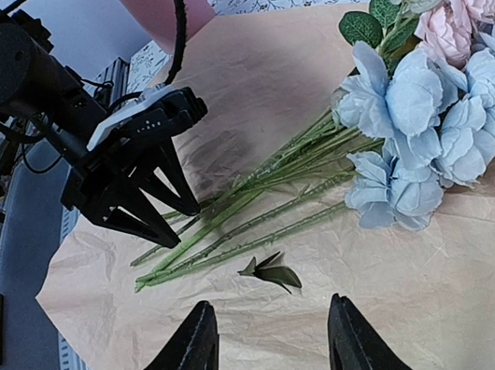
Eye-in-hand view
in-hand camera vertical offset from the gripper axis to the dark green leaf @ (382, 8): Up by 9 cm.
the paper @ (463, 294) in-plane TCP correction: Right by 12 cm; down by 7 cm.
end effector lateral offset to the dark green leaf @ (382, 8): Right by 9 cm.
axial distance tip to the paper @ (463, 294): 5 cm.
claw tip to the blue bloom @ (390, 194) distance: 13 cm.
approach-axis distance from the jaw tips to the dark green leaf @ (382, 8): 19 cm.
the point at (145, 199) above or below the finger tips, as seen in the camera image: Above.
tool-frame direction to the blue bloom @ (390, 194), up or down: Down.
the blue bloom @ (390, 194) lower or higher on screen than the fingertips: Higher.
